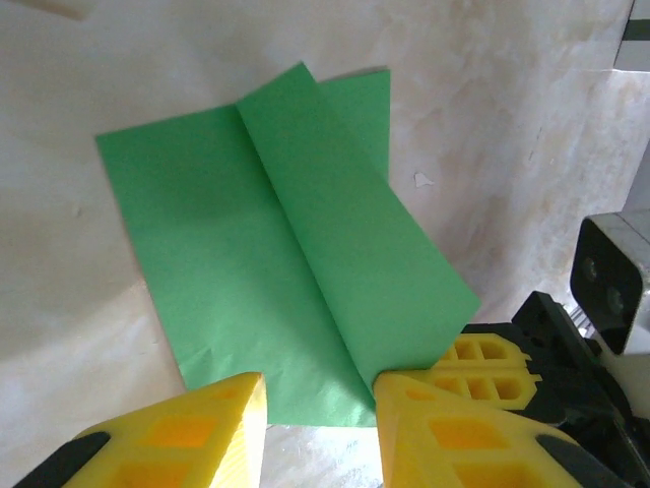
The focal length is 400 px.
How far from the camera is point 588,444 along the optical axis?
0.509 feet

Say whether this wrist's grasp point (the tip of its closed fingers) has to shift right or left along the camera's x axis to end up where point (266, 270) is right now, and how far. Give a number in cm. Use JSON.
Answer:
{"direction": "left", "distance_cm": 1.8}

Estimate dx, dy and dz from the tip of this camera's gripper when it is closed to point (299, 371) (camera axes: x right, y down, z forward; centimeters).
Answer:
(-0.9, 1.7, 7.1)

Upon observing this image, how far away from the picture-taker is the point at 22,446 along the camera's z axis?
102 mm

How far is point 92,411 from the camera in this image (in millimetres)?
111

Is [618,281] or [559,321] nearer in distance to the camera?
[618,281]

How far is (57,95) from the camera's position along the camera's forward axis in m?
0.08

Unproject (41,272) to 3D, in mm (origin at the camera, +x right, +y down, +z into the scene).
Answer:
(-63, 6, 90)

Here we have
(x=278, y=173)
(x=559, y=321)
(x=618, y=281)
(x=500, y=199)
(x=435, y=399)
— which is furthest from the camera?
(x=500, y=199)

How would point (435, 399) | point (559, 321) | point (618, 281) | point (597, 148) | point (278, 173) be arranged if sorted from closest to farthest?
1. point (435, 399)
2. point (278, 173)
3. point (618, 281)
4. point (559, 321)
5. point (597, 148)

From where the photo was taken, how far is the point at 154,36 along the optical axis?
0.09m

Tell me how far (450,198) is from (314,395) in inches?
4.55

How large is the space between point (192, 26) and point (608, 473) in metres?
0.12

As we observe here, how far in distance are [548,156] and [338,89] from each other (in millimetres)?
205

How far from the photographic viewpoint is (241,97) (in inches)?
4.25

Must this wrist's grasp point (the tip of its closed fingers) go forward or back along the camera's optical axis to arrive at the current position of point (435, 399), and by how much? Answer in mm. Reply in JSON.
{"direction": "back", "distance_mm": 17}

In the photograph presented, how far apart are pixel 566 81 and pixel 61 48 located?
0.27 metres

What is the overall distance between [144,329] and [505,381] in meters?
0.14

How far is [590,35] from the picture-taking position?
0.802 feet

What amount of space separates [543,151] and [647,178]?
0.38 meters

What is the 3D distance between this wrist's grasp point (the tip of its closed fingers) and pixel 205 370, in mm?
55

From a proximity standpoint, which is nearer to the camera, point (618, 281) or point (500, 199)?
point (618, 281)

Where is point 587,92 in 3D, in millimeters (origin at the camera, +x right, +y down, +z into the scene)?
(187, -108, 274)

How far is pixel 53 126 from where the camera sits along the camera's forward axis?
0.08 meters

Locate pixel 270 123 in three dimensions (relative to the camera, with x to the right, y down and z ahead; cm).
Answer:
(-1.3, -3.5, 11.2)

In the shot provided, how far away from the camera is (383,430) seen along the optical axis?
0.09 meters
